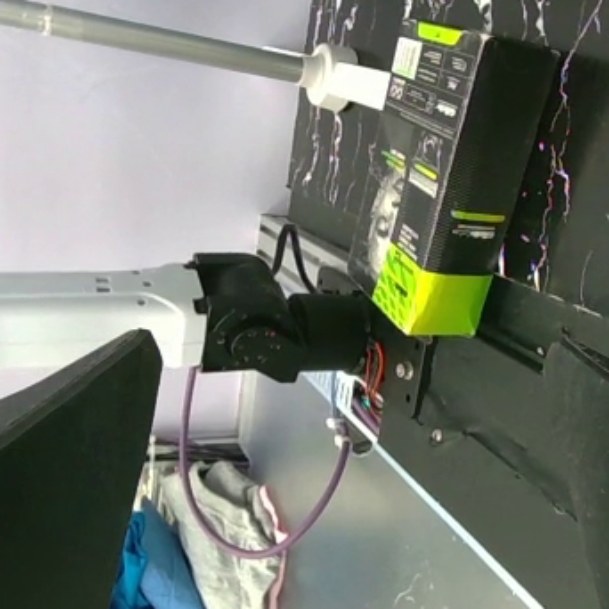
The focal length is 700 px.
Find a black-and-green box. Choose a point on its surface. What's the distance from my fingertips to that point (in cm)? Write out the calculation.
Where the fingertips would meet: pixel (344, 356), depth ≈ 14.9 cm
Black-and-green box: pixel (465, 98), depth ≈ 38.2 cm
Ahead = object depth − fingertip depth = 38.2 − 14.9 = 23.3 cm
Right of the fingertips ≈ 6.4 cm
Down from the fingertips ≈ -11.1 cm
Straight-line distance = √(ahead² + right² + down²) = √(23.3² + 6.4² + (-11.1)²) = 26.6 cm
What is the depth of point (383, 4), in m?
0.593
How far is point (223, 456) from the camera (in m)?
0.854
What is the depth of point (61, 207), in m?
0.746
